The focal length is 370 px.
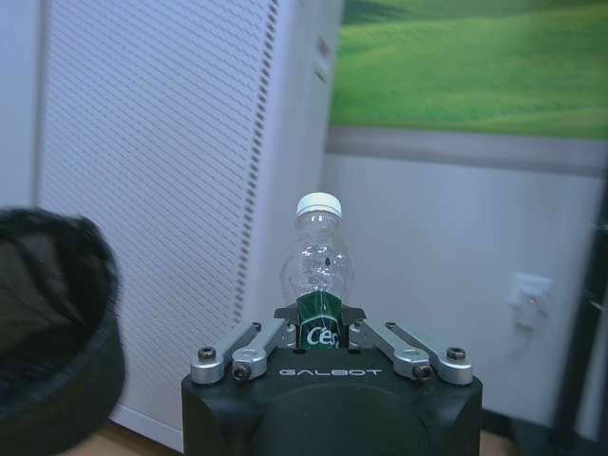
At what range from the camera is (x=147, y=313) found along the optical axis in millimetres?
709

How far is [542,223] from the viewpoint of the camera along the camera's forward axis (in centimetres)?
91.0

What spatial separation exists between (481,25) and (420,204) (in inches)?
18.68

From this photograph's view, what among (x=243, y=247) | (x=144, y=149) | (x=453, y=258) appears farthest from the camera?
(x=453, y=258)

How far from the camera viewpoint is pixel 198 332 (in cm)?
67.0

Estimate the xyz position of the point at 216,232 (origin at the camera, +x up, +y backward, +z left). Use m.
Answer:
(-0.003, -0.640, 0.143)

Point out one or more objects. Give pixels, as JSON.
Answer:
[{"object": "bottle", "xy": [317, 262]}, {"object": "bin", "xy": [52, 323]}]

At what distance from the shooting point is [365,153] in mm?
1065

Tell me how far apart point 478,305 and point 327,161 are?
1.882 feet

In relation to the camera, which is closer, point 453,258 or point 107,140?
point 107,140

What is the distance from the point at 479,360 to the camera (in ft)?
3.159

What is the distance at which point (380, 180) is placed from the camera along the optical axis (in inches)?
41.55

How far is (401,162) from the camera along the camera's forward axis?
1.030 m

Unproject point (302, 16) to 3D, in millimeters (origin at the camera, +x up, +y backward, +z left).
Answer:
(363, -626, -6)

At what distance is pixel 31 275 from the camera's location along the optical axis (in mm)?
430

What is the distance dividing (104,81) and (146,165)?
0.195 m

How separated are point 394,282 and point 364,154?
37.7cm

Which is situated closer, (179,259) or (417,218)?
(179,259)
